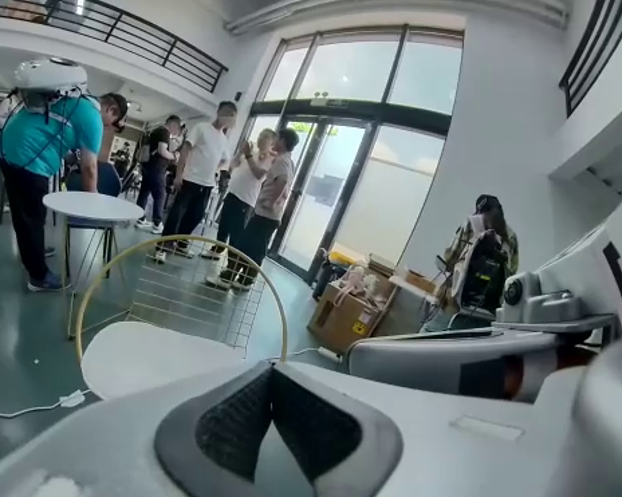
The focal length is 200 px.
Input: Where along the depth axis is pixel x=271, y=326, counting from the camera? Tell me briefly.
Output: About 153cm from the camera.
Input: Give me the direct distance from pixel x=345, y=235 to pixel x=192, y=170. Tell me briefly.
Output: Around 193cm, point to point.
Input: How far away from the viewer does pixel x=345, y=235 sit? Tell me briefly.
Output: Roughly 267cm from the viewpoint.
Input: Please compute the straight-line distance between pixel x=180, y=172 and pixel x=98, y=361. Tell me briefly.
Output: ~186cm
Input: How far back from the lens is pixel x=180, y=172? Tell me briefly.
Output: Roughly 161cm from the viewpoint.
